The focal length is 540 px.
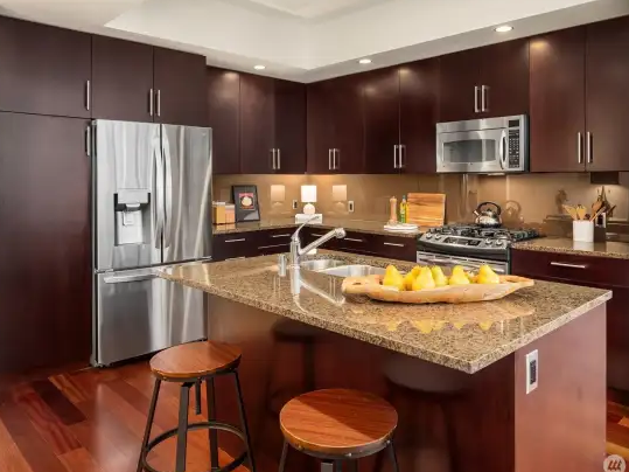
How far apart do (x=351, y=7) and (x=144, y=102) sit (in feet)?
5.85

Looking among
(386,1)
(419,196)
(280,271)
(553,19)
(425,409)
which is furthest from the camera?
(419,196)

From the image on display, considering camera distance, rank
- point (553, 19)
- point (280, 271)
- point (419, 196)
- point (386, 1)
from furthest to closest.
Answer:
1. point (419, 196)
2. point (386, 1)
3. point (553, 19)
4. point (280, 271)

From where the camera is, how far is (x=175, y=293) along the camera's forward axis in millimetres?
4188

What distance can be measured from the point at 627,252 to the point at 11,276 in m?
3.73

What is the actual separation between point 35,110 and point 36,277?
108 cm

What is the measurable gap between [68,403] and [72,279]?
2.84 feet

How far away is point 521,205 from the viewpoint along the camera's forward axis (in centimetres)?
416

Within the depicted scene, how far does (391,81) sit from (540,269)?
82.9 inches

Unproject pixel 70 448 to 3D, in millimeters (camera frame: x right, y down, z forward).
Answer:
(-1203, 1046, 2722)

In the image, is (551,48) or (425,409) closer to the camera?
(425,409)

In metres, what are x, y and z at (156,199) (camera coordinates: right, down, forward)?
(-1.15, -0.27, 4.01)

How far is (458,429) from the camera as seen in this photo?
1655 millimetres

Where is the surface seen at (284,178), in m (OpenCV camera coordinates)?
(-0.32, -0.62, 5.76)

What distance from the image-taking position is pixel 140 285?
13.0ft

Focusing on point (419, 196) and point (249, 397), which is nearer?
point (249, 397)

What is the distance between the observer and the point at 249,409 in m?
2.50

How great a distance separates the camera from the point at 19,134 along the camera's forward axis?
11.4 ft

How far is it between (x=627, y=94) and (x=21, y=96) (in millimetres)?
3739

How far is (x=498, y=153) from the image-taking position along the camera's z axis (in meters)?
3.85

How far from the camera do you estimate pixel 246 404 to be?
2.53 meters

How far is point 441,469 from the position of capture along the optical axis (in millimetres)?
1709
